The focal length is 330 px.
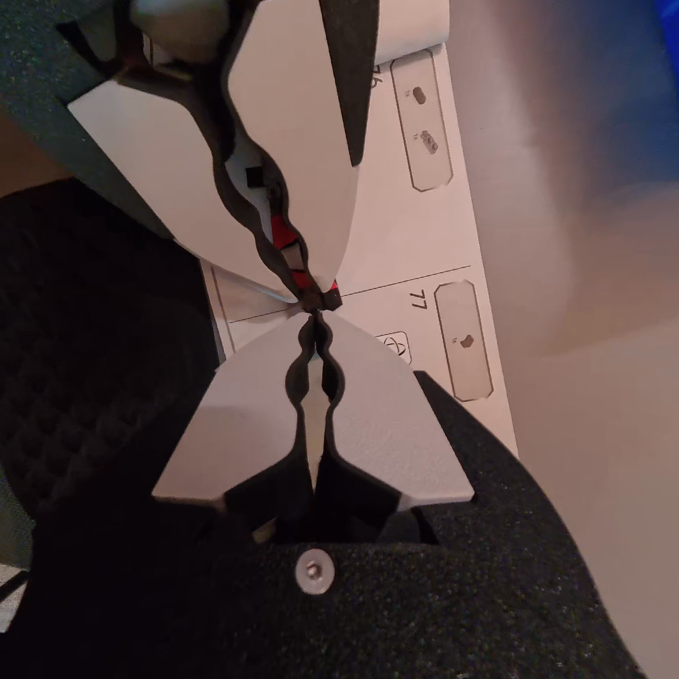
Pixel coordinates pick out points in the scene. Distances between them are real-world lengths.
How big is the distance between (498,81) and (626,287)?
0.329 ft

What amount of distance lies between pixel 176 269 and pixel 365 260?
8.7 cm

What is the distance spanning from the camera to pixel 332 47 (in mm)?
80

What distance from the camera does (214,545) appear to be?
0.181 ft

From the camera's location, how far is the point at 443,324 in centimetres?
15.5

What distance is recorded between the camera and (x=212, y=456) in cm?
7.0

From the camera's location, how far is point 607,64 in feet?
0.45

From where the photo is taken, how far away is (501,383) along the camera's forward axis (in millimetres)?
156

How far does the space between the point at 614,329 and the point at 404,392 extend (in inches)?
4.64

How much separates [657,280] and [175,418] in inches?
7.38

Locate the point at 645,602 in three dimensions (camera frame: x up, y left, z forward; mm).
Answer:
(-122, -141, 163)

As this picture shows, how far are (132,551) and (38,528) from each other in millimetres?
194

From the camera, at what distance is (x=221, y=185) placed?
0.10 metres

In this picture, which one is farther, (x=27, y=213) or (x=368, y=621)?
(x=27, y=213)

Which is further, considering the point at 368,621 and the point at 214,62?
the point at 214,62

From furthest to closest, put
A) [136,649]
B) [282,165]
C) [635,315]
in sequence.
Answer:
[635,315], [282,165], [136,649]

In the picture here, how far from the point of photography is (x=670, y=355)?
0.15 metres

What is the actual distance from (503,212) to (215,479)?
0.15 meters

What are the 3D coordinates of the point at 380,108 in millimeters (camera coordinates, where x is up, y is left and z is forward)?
(99, -17, 145)

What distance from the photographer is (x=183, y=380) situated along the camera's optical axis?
151 mm

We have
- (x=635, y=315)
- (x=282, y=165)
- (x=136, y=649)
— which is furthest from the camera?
(x=635, y=315)

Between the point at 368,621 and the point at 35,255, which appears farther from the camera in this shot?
the point at 35,255

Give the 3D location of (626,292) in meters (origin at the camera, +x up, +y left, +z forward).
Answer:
(0.020, -0.119, 0.147)
